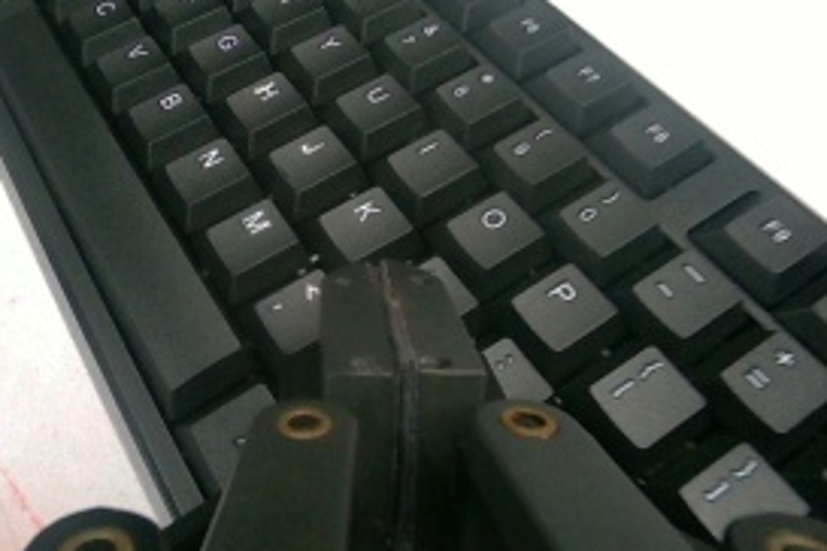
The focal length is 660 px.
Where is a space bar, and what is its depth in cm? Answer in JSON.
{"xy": [186, 349], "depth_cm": 11.4}
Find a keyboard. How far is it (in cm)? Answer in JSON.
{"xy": [289, 98], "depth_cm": 14.0}
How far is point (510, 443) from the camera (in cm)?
6.5
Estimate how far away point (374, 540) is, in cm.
7.8
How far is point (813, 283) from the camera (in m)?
0.114
